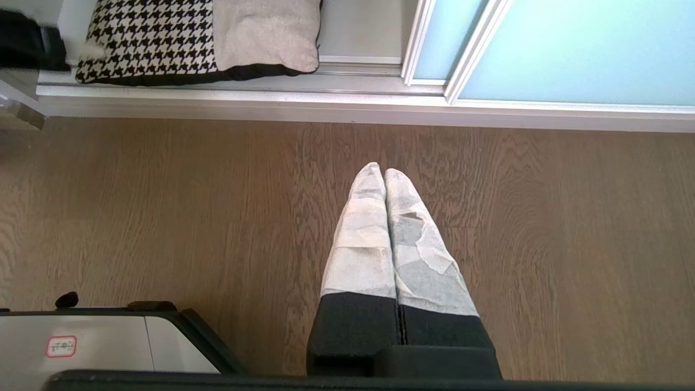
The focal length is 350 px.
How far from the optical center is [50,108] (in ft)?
2.48

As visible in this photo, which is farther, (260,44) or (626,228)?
(626,228)

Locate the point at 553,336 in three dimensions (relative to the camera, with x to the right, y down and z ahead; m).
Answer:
(0.414, 0.283, 0.698)

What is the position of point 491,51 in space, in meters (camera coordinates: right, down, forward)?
(0.233, -0.236, 0.564)

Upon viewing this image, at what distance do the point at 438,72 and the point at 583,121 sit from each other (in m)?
0.36

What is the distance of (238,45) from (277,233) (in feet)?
1.20

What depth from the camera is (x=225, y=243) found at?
0.72 metres

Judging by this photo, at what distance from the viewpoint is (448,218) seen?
2.439ft

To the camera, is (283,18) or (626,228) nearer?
(283,18)

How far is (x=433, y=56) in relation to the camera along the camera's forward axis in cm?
64.3

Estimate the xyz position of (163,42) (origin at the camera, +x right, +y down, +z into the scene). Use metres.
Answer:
(-0.334, -0.279, 0.625)

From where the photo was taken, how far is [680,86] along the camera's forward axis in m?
0.65

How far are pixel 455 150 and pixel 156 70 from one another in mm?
623

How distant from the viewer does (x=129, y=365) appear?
16.61 inches

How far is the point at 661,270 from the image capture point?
2.426 ft

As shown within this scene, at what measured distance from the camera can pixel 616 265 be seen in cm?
73.7

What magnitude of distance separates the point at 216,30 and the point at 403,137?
0.43 meters

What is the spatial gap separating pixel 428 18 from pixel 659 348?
79.4 centimetres

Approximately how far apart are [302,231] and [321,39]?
0.41 meters

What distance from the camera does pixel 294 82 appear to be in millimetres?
727
